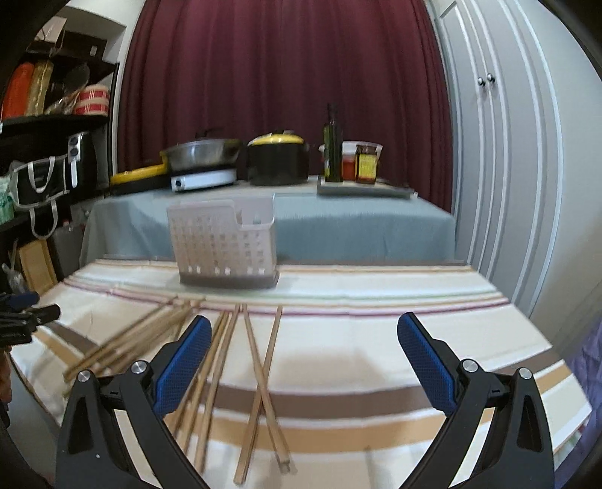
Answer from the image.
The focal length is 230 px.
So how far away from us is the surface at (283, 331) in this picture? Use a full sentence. Along the camera's viewing axis, the surface at (283, 331) is 28.9cm out.
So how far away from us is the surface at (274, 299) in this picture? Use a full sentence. Along the camera's viewing axis, the surface at (274, 299) is 35.9cm out.
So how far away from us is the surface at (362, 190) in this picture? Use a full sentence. Along the camera's viewing axis, the surface at (362, 190) is 60.9cm out.
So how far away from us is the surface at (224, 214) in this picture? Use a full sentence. Along the camera's viewing axis, the surface at (224, 214) is 32.7cm out.
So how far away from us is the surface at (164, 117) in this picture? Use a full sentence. Along the camera's viewing axis, the surface at (164, 117) is 93.1cm out.
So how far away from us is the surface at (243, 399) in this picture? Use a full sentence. Along the camera's viewing axis, the surface at (243, 399) is 18.9cm out.
